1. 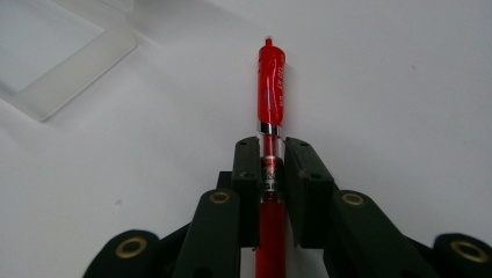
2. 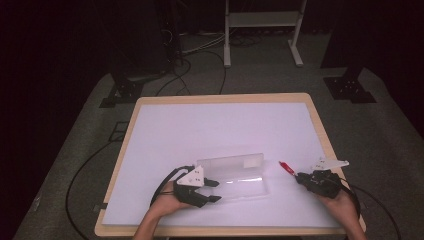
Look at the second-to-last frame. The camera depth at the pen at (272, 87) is 10.6 cm.
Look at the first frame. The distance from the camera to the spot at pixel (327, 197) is 6.9 cm.
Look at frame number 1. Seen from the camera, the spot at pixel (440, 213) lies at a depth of 10.4 cm.
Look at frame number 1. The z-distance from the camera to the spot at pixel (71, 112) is 13.2 cm.
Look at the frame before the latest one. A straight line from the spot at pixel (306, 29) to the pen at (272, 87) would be 7.6 cm long.
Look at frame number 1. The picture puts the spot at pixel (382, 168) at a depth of 11.4 cm.
